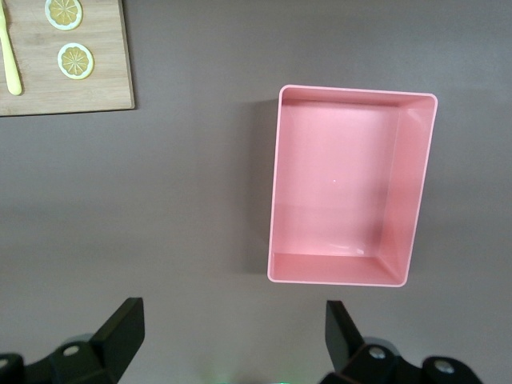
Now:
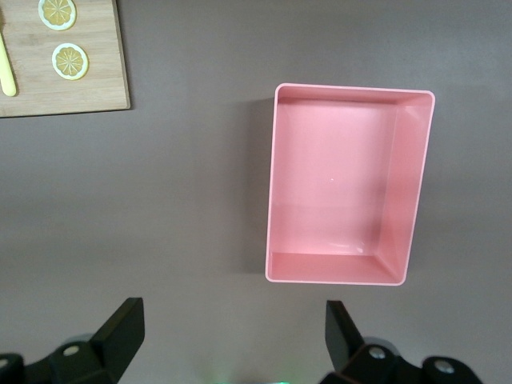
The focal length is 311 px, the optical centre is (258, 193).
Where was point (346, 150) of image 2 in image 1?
[348, 152]
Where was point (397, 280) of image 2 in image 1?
[398, 281]
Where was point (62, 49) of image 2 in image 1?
[67, 48]
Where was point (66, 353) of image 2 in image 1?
on the gripper
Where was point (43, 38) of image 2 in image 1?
[49, 37]
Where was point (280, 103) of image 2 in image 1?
[284, 105]
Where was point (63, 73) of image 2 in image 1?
[68, 72]
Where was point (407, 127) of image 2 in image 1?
[409, 130]
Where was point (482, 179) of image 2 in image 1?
[483, 182]
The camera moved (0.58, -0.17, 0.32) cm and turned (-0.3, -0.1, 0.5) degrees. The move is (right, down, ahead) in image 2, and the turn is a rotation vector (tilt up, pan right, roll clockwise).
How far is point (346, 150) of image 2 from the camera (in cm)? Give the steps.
In image 1: (348, 152)
Lens distortion: small
Corrected for the turn = (348, 152) rotated by (0.3, 0.1, -0.5) degrees = (348, 150)
Parallax in x = 348 − 346 = 2 px, too small to triangulate
Depth by eye ≈ 57.5 cm
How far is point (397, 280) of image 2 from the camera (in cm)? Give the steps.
In image 1: (398, 281)
Lens distortion: small
Corrected for the turn = (398, 281) rotated by (0.3, 0.1, -0.5) degrees = (399, 278)
Parallax in x = 399 − 397 = 2 px, too small to triangulate
Depth by eye ≈ 53.1 cm
